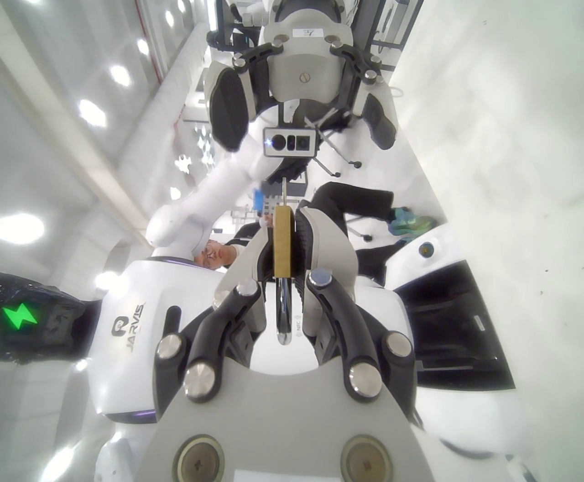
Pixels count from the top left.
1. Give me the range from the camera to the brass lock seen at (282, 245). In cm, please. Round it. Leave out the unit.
10
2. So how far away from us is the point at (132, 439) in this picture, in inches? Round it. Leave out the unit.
13
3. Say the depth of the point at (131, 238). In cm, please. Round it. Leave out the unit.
415
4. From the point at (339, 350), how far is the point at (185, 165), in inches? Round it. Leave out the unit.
211
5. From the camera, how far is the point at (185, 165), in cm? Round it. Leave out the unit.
470
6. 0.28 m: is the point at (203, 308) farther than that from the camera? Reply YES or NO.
YES
